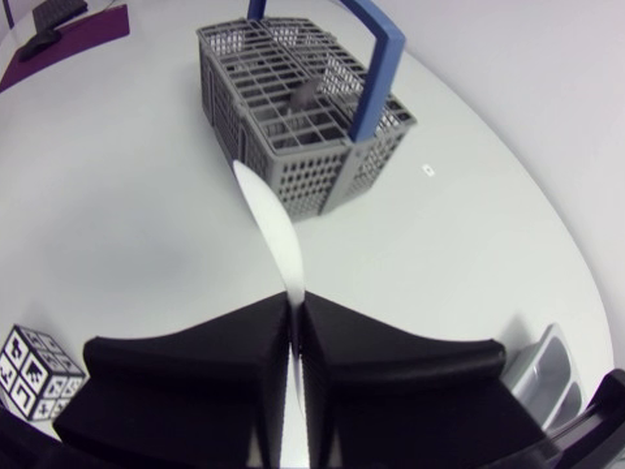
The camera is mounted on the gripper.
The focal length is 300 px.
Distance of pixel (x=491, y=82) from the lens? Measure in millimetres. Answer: Around 467 millimetres.
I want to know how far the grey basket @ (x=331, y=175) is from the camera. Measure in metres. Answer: Around 0.249 metres.
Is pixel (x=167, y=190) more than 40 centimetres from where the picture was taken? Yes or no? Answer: No.
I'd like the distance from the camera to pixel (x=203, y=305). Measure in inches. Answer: Around 9.9 inches.
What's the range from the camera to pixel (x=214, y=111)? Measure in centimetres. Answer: Around 30.6 centimetres.
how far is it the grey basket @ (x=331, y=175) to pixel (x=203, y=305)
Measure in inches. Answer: Around 6.4 inches.
